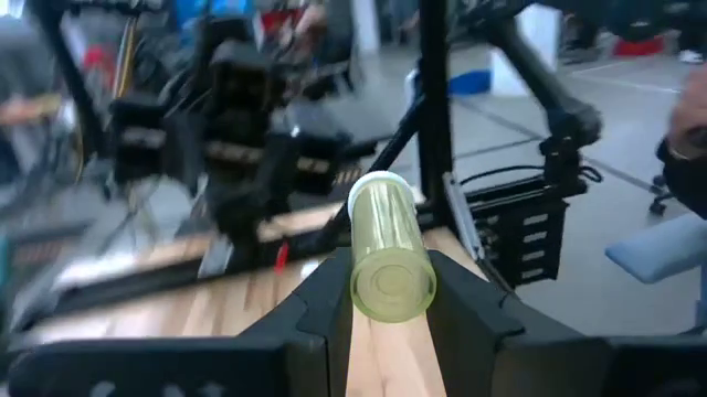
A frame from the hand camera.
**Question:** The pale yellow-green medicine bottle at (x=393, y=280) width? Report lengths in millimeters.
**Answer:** Maybe 19 millimeters.

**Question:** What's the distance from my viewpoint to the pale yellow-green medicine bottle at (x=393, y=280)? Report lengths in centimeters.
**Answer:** 9.1 centimeters or so.

